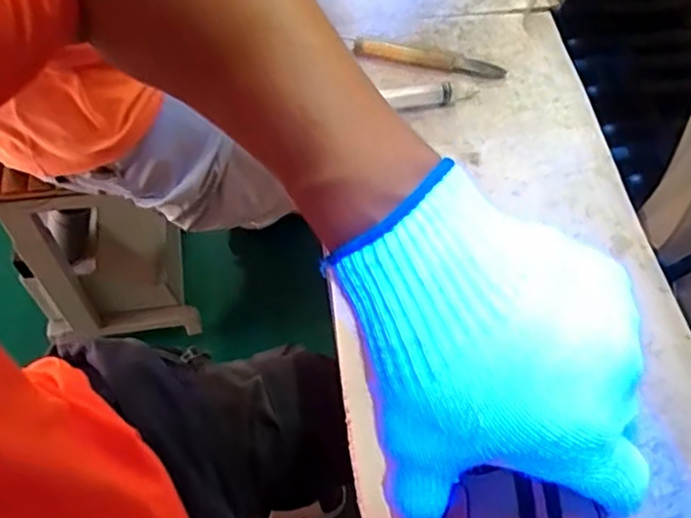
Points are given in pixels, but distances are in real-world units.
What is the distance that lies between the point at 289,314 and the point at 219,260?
20.7 centimetres

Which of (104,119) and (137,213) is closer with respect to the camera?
(104,119)

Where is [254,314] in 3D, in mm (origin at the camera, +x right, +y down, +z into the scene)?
(-195, 118, 1381)

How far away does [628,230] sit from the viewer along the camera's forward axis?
2.008 ft

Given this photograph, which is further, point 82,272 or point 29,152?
point 82,272

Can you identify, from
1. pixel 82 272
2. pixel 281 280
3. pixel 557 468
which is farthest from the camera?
pixel 281 280

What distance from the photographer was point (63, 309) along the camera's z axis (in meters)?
1.133

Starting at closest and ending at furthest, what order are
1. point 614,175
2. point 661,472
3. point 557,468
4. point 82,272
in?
point 557,468
point 661,472
point 614,175
point 82,272

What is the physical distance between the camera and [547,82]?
2.349 feet

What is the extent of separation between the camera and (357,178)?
242 millimetres

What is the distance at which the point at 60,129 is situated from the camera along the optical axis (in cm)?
80.3

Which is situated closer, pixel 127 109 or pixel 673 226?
pixel 673 226

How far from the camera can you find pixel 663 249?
595 mm

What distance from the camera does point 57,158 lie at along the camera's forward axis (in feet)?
2.734

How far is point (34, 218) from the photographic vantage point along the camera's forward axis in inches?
37.93

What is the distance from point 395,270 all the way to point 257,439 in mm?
437

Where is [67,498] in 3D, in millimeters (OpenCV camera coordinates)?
(-168, 145, 390)

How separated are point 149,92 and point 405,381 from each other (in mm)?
686

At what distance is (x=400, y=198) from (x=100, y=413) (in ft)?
1.411

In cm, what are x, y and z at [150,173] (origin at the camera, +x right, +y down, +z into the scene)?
(-26.3, -11.5, 87.0)

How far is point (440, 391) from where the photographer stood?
231 mm

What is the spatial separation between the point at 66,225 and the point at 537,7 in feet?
2.605

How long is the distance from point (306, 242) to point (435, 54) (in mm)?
760
